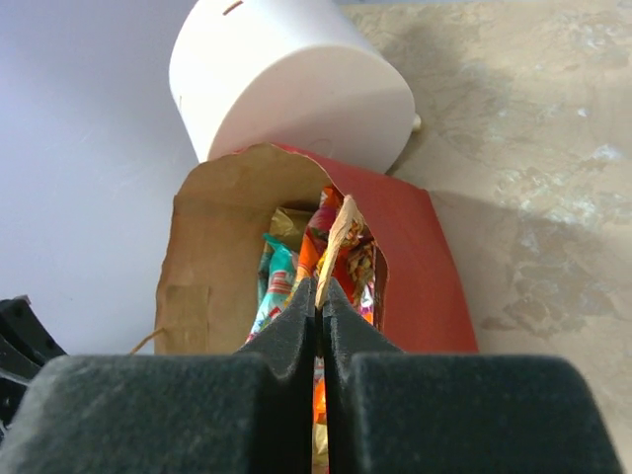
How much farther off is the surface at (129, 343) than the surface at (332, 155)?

0.37m

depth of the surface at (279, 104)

0.35m

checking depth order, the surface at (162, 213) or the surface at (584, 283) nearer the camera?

The surface at (584, 283)

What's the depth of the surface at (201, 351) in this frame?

0.35m

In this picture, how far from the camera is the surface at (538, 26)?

0.40m

